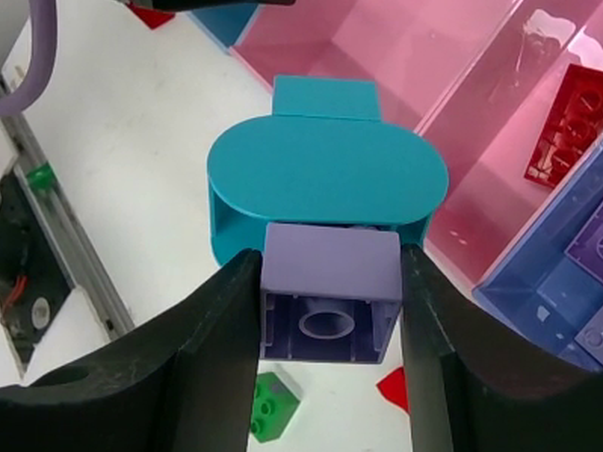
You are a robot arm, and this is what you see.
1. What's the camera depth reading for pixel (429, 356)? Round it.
About 3 inches
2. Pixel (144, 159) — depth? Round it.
About 22 inches
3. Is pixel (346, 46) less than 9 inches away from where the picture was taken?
No
